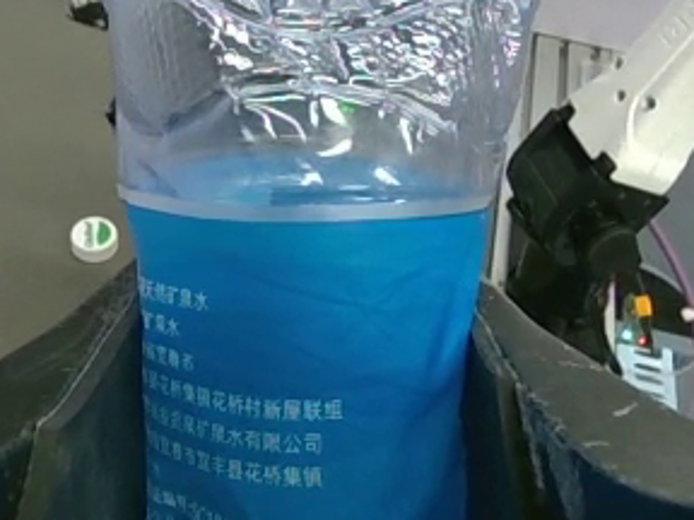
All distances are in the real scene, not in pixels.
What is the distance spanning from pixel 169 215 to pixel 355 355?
25mm

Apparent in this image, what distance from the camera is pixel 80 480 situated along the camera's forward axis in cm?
8.9

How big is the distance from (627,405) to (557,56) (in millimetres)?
816

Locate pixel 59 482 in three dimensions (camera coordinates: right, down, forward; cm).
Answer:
(-2.5, 1.9, 8.1)

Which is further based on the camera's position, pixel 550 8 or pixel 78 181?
pixel 550 8

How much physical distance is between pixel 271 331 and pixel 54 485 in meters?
0.028

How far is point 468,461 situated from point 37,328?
534 millimetres

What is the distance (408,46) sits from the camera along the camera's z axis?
0.100 meters

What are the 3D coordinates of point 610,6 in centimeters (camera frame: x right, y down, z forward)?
(24.0, -23.1, 84.9)

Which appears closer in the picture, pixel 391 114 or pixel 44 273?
pixel 391 114

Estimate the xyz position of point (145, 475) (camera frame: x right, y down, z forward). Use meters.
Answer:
(-0.025, 0.026, 0.118)

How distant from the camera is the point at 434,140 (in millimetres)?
102

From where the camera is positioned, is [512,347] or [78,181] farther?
[78,181]

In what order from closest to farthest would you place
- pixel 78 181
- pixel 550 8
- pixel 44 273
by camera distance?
pixel 44 273 < pixel 78 181 < pixel 550 8

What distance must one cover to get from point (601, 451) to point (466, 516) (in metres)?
0.043

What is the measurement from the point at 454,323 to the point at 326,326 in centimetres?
1.7

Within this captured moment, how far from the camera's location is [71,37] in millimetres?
795

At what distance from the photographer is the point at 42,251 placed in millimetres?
644

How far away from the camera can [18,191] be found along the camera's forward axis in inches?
26.54

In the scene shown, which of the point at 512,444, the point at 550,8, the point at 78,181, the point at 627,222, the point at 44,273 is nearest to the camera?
the point at 512,444

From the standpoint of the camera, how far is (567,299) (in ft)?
2.068

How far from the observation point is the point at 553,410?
0.287 feet

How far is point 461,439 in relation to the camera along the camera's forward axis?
11.5cm
